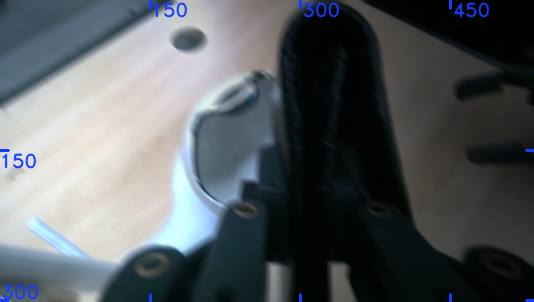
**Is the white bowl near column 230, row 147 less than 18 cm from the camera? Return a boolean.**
False

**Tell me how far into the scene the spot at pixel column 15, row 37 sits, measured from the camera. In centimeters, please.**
115.7

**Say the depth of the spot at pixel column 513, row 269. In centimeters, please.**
5.4

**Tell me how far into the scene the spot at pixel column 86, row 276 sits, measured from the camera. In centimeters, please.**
15.9

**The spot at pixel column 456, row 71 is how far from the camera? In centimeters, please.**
38.6

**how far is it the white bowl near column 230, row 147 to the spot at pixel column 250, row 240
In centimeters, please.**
22.7

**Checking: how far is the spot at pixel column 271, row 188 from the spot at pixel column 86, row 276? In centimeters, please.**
14.7

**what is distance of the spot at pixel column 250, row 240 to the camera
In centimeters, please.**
6.1

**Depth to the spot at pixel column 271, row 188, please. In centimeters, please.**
7.9

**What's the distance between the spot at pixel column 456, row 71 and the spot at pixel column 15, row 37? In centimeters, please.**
157.8

